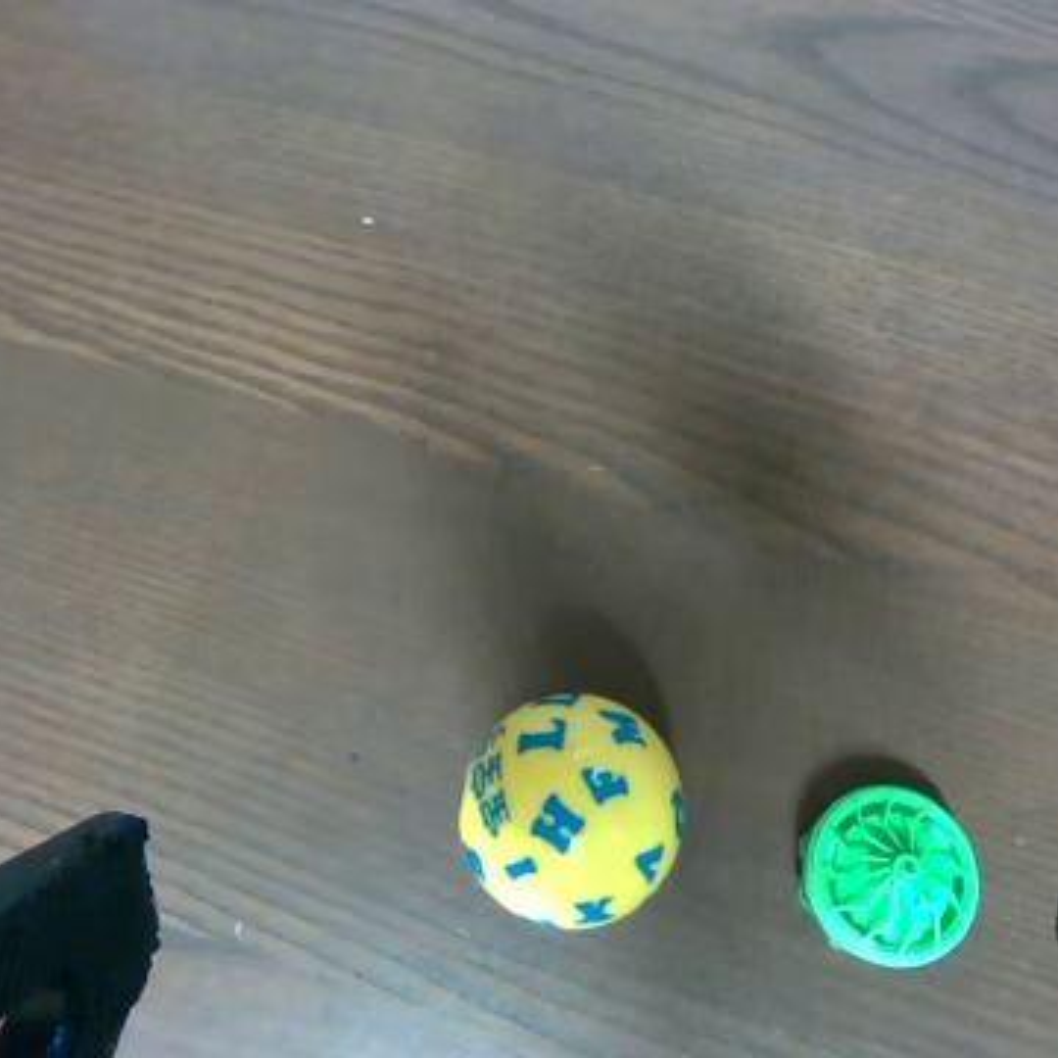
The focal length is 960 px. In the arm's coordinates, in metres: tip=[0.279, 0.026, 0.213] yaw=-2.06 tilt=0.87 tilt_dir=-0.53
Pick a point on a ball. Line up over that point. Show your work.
Ball: pixel (571, 812)
Where the gripper would land: (558, 914)
Error right in the picture ≈ 0.003 m
Error up in the picture ≈ 0.024 m
Picture right, in the arm's axes = (cos(yaw), sin(yaw)) = (cos(-2.06), sin(-2.06)) = (-0.470, -0.883)
Picture up, in the arm's axes = (-sin(yaw), cos(yaw)) = (0.883, -0.470)
Move = error right × picture right + error up × picture up = 0.003 × (-0.470, -0.883) + 0.024 × (0.883, -0.470) = (0.020, -0.014) m
Target = tip + move = (0.279, 0.026) + (0.020, -0.014) = (0.299, 0.012) m
Distance to move = √(0.020² + (-0.014)²) = 0.024 m
Lined up before moving (within 0.02 m)? 0.024 ≥ 0.02, so no
